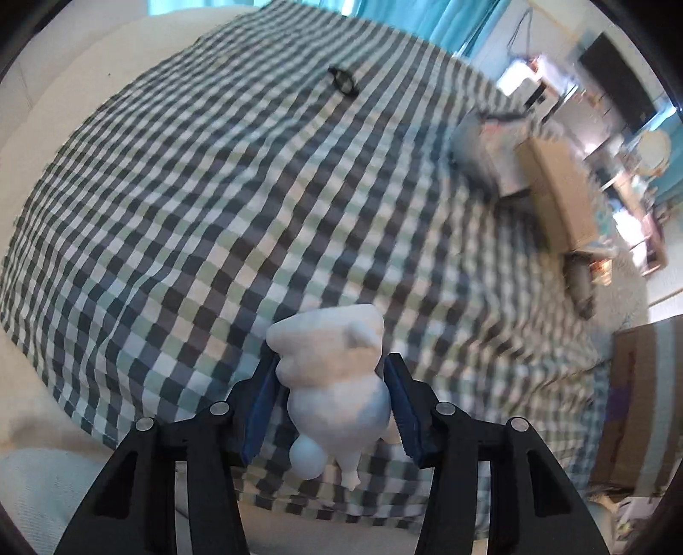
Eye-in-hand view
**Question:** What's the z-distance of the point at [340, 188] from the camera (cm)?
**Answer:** About 16.1 cm.

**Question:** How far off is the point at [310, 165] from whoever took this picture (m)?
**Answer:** About 0.159 m.

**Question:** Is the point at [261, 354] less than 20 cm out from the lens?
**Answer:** Yes.

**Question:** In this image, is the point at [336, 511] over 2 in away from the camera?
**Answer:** Yes.

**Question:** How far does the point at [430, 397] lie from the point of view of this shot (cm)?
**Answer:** About 8.3 cm.

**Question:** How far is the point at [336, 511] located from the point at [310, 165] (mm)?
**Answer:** About 216 mm.

